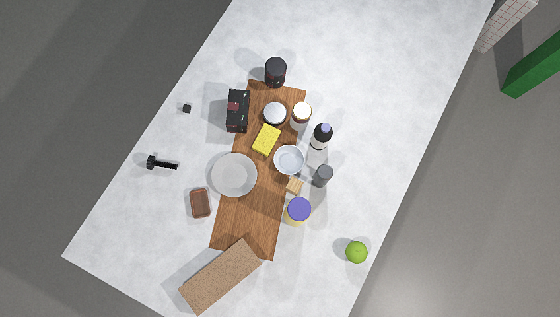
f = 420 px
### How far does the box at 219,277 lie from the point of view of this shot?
1.30 m, roughly.

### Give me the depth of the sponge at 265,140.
The camera is 1.45 m from the sponge at 265,140.

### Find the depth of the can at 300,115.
Approximately 1.38 m.

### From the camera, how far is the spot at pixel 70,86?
The camera is 2.22 m from the spot at pixel 70,86.

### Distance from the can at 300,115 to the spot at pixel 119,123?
Best guess: 1.21 m.

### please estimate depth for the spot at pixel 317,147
Roughly 1.45 m from the viewpoint.

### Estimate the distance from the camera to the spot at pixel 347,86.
Close to 1.55 m.

